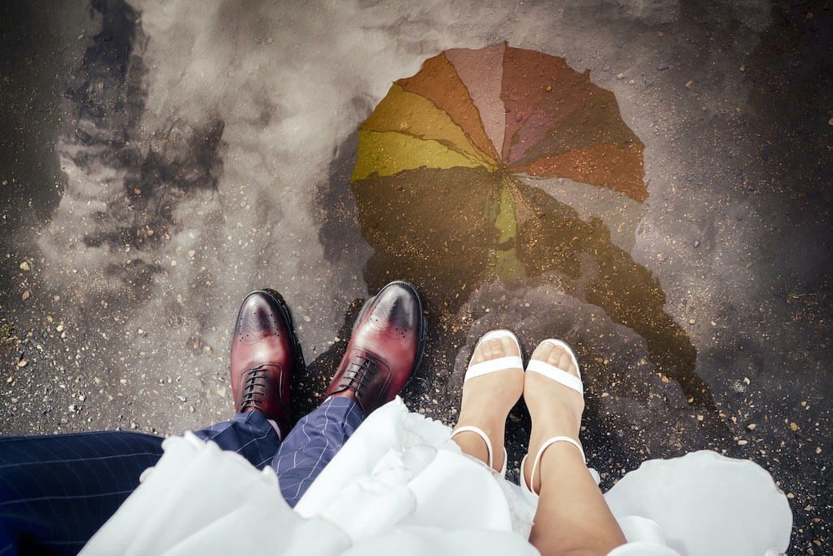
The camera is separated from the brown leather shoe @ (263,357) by 75 cm.
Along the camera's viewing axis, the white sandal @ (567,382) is 70 cm out.
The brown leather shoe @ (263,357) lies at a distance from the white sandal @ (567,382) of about 46 cm.
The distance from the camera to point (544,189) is 74 cm.
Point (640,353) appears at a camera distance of 72 cm.
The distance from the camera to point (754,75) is 72 cm.
